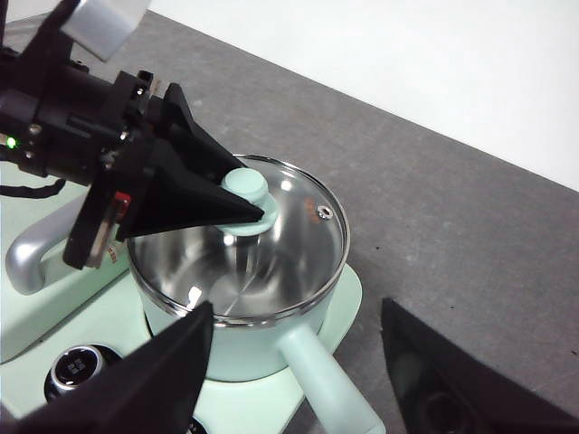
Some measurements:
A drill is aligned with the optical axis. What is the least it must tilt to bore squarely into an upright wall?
46°

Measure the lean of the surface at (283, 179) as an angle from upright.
80°

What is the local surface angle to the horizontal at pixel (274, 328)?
86°

